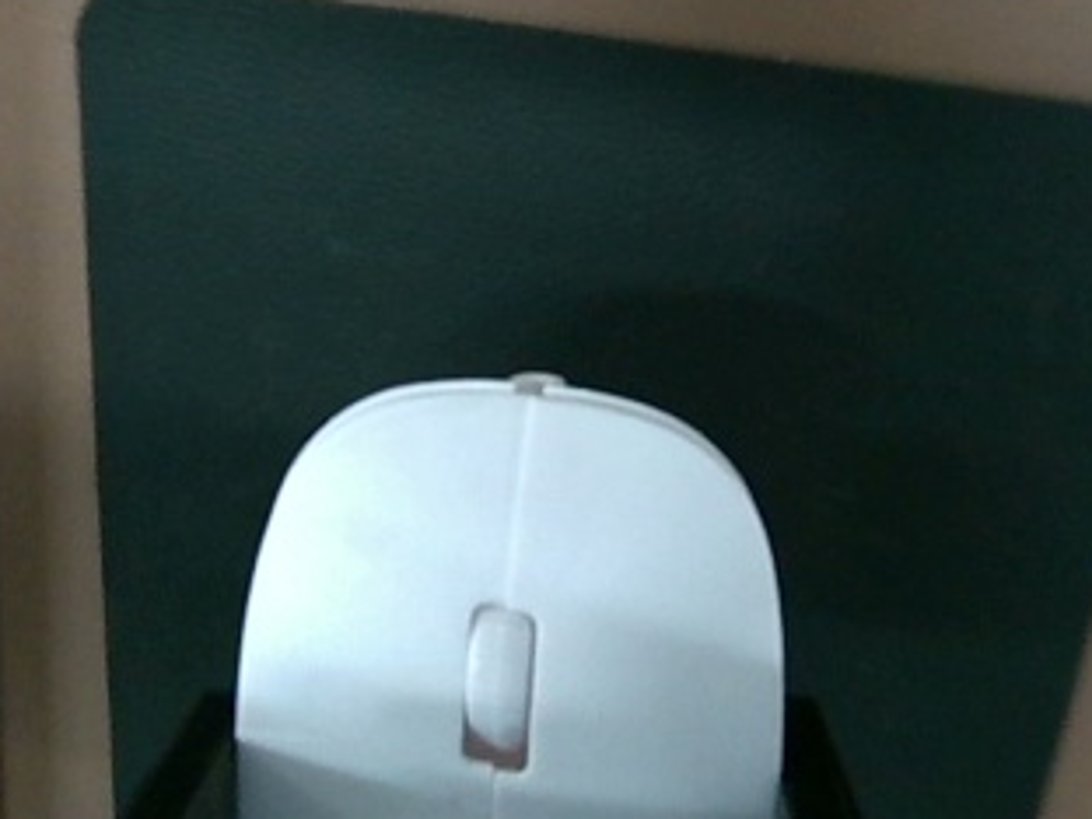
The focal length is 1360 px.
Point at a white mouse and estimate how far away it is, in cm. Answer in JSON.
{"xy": [512, 621], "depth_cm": 13.5}
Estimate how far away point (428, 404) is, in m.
0.14
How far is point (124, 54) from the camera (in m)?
0.20
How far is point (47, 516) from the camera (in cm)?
23.1
